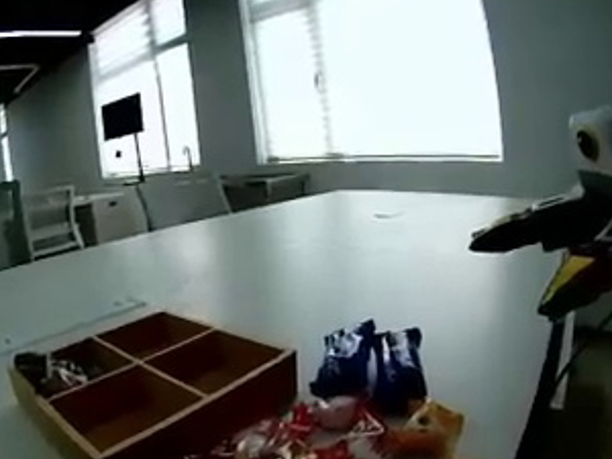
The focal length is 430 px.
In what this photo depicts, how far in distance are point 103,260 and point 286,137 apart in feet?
7.137

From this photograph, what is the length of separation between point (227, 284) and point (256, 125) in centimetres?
247.5

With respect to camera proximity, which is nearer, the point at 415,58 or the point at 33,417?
the point at 33,417

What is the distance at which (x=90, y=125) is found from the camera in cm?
429.8

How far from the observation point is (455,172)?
2308mm

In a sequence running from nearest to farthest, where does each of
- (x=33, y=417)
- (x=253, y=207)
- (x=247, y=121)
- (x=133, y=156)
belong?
(x=33, y=417), (x=253, y=207), (x=247, y=121), (x=133, y=156)

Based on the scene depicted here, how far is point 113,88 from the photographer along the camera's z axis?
403.1cm

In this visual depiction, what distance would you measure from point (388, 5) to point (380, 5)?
5.6cm

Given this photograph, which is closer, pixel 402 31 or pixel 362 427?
pixel 362 427

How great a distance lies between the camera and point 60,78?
4.509 metres

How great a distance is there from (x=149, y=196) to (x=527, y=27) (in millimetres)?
2083

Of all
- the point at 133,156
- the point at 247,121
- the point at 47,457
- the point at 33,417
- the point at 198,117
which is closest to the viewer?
the point at 47,457

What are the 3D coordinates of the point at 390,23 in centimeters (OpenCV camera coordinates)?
(56.7, -123.5, 235.7)

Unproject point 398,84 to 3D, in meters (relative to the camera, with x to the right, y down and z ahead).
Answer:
(0.585, -0.860, 2.437)

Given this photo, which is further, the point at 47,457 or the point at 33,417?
the point at 33,417

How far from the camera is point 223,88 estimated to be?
10.348ft

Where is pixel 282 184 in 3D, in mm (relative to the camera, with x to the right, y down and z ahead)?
(-144, -283, 2703)

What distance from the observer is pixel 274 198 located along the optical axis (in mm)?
2649

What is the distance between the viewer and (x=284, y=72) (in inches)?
113.22

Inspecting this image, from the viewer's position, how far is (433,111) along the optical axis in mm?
2354

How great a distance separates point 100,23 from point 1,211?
3552 millimetres

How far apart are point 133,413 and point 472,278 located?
22.55 inches

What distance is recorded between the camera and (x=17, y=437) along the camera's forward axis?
0.282 meters
